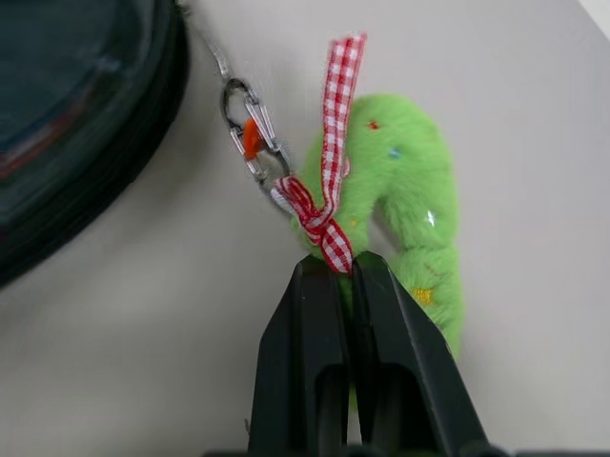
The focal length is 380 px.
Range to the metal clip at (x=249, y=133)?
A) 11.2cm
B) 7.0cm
A
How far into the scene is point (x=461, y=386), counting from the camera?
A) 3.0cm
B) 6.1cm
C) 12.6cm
B
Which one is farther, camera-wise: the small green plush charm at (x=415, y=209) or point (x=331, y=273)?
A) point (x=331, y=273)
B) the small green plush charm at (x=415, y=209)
B
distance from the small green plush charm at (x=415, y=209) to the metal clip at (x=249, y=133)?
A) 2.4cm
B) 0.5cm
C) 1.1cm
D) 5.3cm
D
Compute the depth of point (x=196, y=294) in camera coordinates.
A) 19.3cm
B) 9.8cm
B
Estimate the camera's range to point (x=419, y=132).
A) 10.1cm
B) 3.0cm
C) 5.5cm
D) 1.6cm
A
